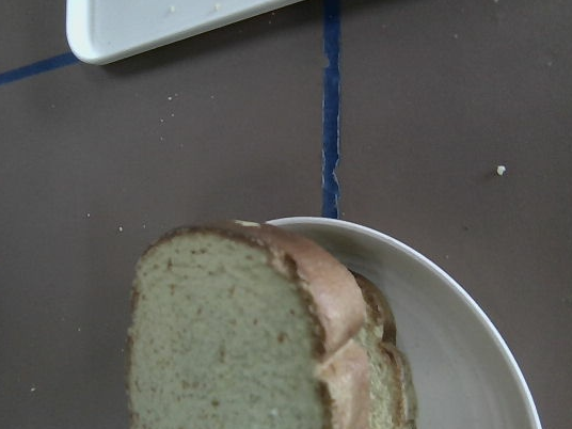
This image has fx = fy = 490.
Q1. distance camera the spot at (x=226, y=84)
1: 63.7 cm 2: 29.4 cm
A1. 2

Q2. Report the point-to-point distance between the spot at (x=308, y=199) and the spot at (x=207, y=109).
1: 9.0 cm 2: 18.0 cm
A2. 1

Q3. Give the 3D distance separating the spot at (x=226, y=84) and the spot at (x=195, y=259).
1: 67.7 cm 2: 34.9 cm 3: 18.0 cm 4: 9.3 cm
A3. 3

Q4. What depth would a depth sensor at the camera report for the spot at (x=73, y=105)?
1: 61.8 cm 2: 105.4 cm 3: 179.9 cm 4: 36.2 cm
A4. 4

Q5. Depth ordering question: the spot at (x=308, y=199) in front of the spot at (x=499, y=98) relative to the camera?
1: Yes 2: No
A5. 2

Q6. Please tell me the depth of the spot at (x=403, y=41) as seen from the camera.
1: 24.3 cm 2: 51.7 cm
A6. 1

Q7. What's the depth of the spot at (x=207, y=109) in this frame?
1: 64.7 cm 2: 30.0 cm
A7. 2

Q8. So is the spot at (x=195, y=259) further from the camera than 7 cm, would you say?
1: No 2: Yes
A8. 2

